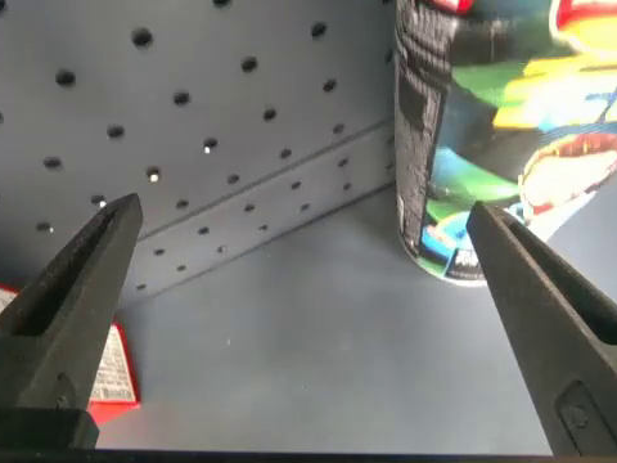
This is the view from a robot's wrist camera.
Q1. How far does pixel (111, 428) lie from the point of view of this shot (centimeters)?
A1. 20.1 centimeters

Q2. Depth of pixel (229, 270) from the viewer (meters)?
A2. 0.228 meters

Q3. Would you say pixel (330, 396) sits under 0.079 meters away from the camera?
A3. no

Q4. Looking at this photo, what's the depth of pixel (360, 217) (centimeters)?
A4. 23.0 centimeters

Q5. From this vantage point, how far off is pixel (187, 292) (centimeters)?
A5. 22.6 centimeters

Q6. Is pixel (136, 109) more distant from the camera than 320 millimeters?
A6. no

